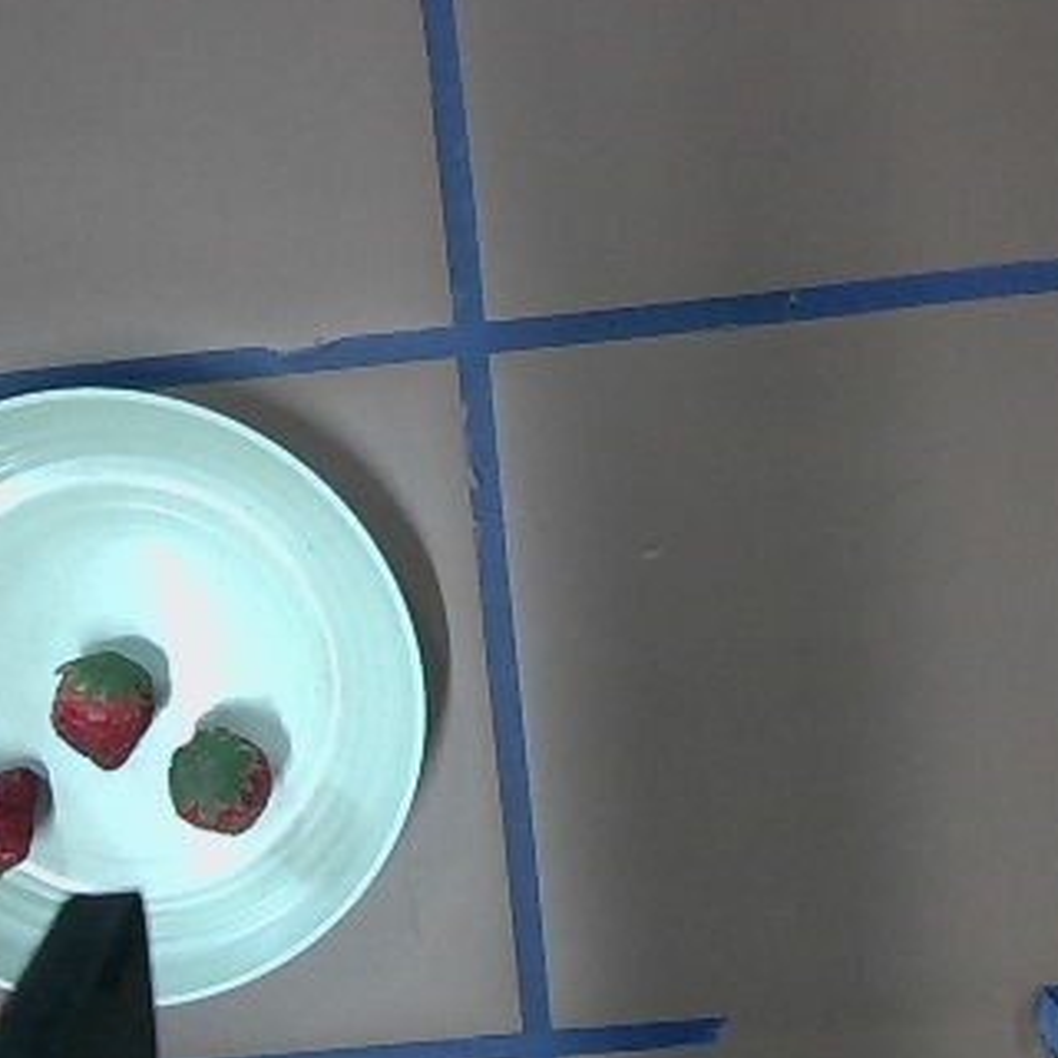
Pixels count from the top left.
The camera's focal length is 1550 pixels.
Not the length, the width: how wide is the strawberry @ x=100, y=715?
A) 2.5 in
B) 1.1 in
B) 1.1 in
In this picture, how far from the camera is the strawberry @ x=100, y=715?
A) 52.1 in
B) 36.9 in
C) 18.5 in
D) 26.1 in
C) 18.5 in
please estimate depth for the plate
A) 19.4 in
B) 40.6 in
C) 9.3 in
A) 19.4 in
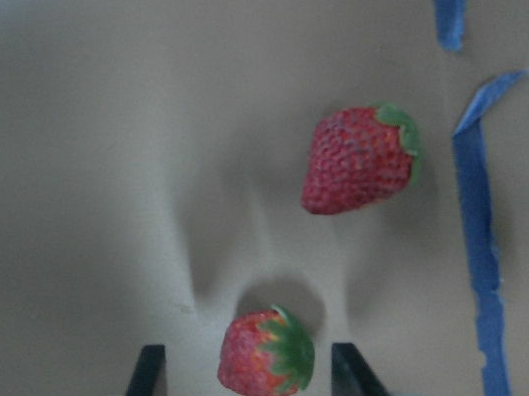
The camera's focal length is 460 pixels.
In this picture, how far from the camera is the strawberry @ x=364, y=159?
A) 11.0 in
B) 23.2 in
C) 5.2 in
C) 5.2 in
